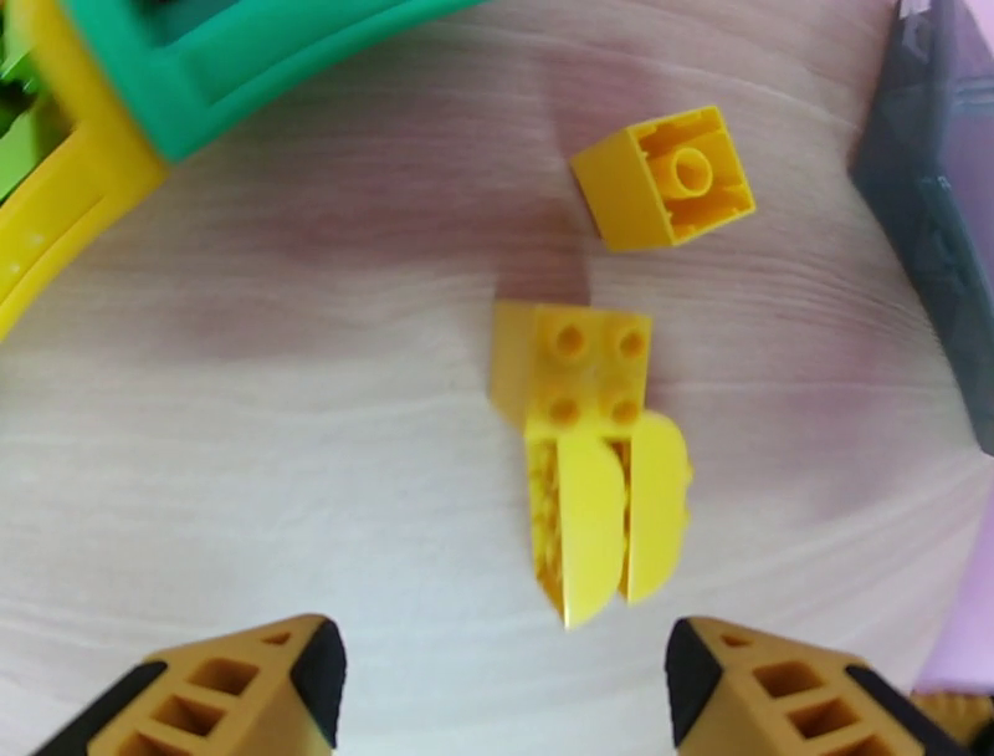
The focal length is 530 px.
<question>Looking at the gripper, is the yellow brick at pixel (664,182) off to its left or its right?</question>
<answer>right</answer>
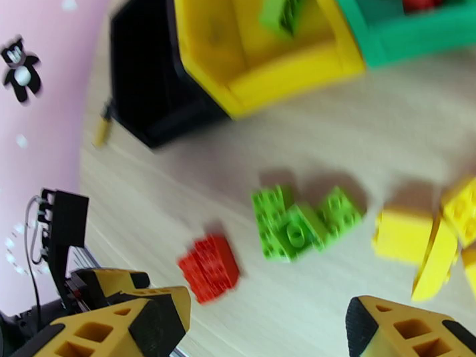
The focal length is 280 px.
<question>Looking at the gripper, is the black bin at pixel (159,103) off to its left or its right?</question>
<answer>left</answer>
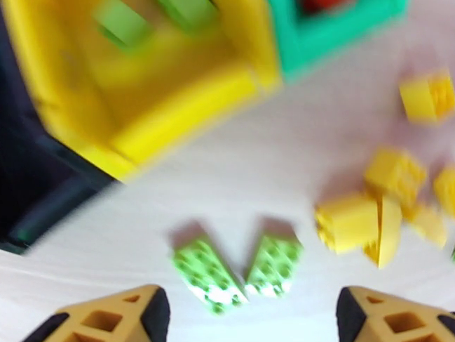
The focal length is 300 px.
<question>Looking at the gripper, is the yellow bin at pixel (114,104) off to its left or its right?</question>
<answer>left</answer>
